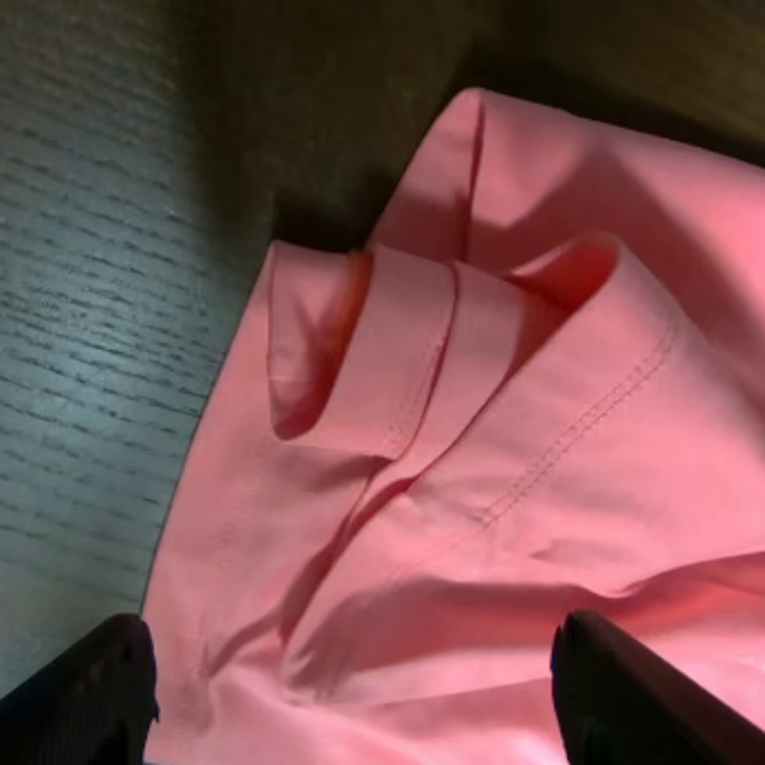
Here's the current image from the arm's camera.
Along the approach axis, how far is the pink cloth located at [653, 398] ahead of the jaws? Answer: 59 millimeters along the approach axis.
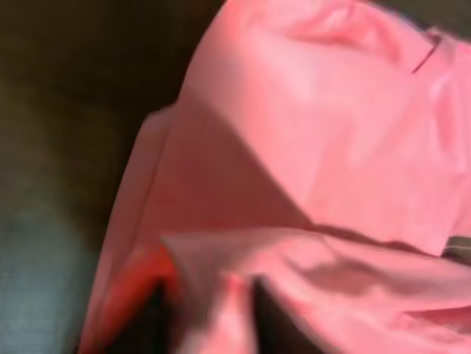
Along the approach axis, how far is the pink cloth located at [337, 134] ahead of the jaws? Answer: 132 millimeters along the approach axis.
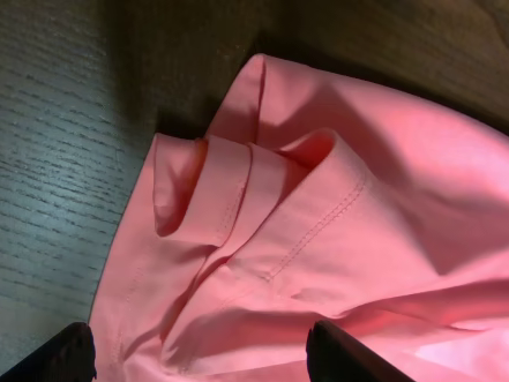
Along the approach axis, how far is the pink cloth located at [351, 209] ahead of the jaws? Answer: 55 millimeters along the approach axis.
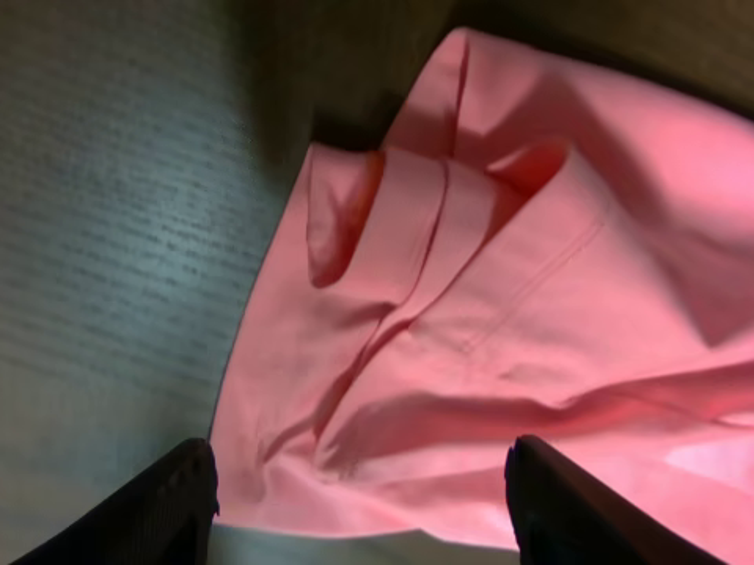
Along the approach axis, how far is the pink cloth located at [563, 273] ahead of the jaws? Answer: 57 millimeters along the approach axis.
